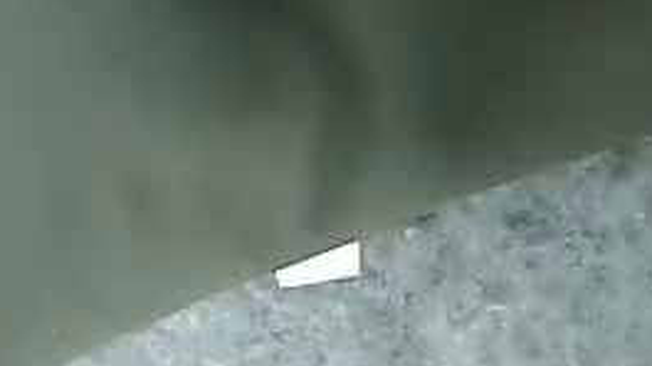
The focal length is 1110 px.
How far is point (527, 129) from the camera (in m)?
0.18
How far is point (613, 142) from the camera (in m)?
0.18
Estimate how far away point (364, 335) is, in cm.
19.3
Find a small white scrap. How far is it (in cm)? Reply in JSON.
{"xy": [322, 268], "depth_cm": 18.7}
